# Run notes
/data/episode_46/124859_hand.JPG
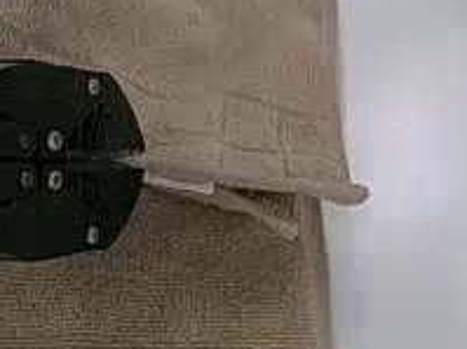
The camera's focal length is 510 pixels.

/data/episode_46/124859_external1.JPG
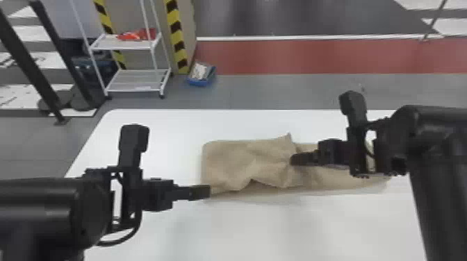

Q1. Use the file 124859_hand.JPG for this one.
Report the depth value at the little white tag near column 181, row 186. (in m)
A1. 0.224 m

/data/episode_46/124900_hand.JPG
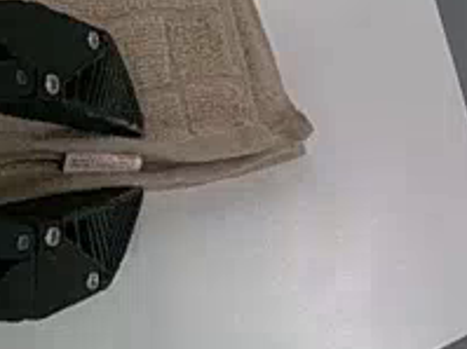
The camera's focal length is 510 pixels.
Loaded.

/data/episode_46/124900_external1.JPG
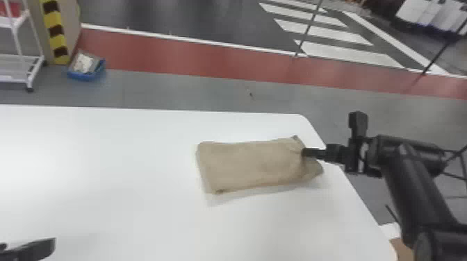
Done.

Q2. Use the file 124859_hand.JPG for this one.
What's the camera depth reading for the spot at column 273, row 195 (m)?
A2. 0.236 m

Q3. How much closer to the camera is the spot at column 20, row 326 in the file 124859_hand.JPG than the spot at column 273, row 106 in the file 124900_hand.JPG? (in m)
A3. 0.036 m

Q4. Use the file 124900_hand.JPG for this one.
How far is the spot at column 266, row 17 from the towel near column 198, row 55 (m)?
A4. 0.063 m

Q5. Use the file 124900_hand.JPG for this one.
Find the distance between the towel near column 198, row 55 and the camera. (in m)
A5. 0.223 m

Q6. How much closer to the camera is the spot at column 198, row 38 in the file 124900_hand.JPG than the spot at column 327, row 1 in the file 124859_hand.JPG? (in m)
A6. 0.076 m

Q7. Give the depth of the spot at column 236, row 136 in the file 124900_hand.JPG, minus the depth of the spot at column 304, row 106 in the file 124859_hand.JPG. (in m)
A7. -0.042 m

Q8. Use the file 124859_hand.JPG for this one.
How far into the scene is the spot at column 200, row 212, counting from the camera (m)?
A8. 0.236 m

